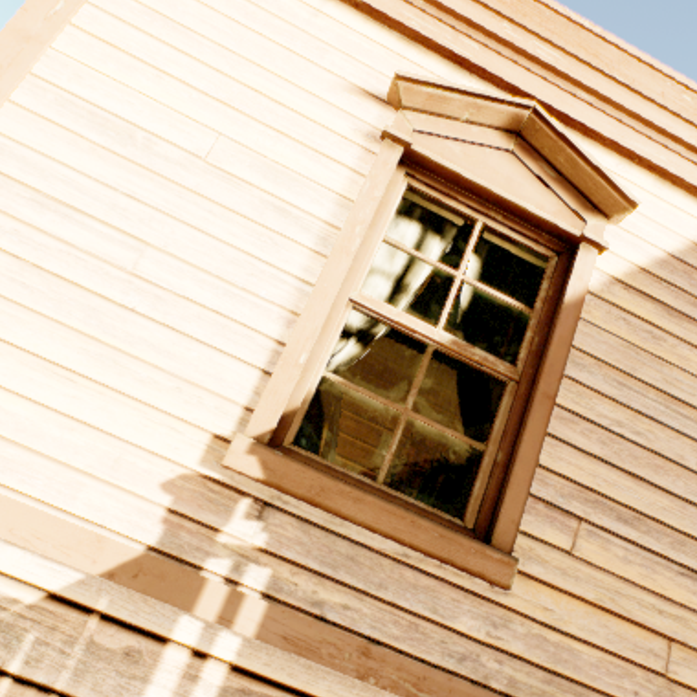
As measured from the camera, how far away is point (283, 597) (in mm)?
2155

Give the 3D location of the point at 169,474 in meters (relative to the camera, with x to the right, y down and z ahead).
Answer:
(-0.69, 0.50, 2.24)

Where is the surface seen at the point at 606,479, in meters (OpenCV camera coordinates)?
(1.21, 0.62, 2.66)

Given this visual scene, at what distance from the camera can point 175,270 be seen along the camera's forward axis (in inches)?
101

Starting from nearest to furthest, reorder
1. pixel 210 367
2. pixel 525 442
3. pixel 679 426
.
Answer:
pixel 210 367 < pixel 525 442 < pixel 679 426

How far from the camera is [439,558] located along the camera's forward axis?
2.29m

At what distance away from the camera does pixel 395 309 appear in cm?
283

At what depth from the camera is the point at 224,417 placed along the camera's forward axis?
93.3 inches

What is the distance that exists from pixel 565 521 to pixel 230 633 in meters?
1.52

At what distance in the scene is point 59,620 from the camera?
1963 millimetres

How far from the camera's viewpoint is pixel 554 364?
280cm

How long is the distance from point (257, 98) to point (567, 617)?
2.77m

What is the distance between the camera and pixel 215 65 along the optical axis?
3.01m

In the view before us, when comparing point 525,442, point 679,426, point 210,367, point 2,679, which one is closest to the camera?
point 2,679

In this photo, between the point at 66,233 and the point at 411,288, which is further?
the point at 411,288

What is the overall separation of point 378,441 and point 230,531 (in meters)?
3.64

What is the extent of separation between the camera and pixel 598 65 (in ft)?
11.3

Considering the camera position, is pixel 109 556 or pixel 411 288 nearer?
pixel 109 556

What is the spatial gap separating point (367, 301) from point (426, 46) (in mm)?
1527

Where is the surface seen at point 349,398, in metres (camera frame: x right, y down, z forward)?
(0.02, 0.53, 5.85)

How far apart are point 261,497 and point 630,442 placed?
5.82 ft

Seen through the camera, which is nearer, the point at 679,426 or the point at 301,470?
the point at 301,470

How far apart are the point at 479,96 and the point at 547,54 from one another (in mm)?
596
